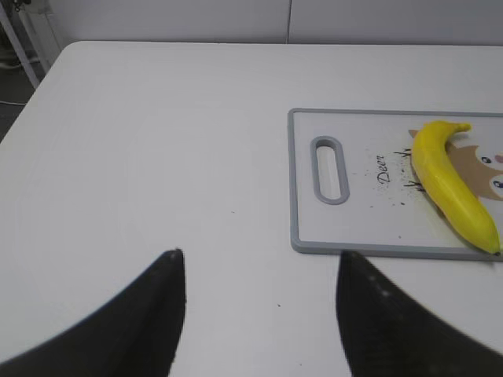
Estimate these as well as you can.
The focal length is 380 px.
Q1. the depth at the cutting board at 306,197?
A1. 43.7 centimeters

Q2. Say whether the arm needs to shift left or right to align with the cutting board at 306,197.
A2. Right

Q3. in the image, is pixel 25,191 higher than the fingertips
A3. Yes

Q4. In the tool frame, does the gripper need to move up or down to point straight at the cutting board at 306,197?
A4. Down

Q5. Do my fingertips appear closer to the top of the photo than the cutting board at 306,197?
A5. No

